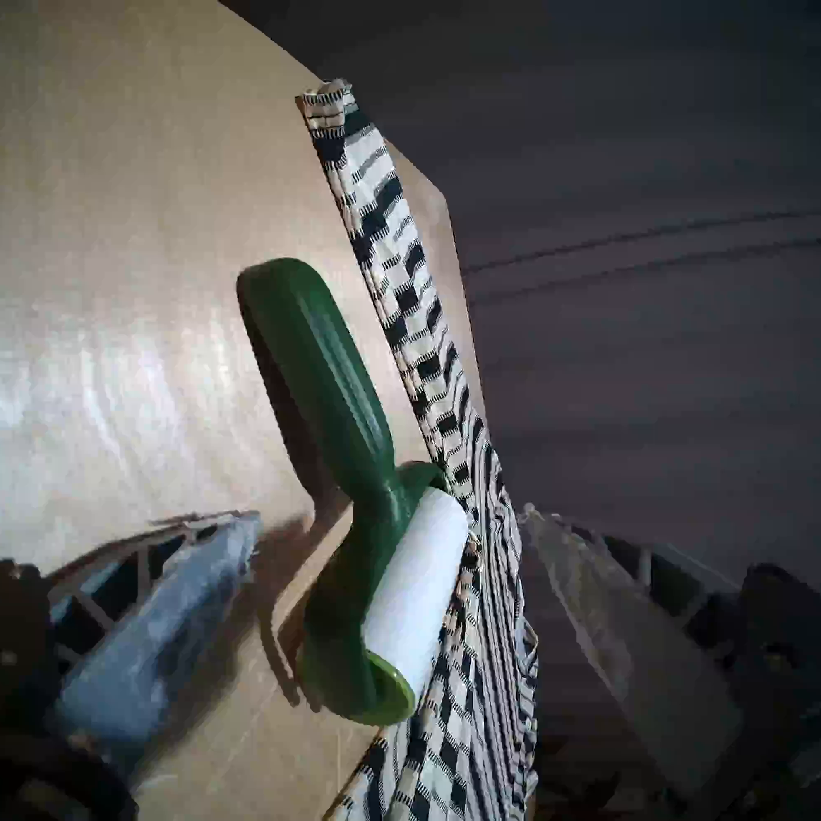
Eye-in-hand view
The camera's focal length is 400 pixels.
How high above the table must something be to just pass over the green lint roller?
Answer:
approx. 43 mm
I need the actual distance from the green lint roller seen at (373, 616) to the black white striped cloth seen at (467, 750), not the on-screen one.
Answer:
approx. 255 mm
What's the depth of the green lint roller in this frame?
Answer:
approx. 130 mm
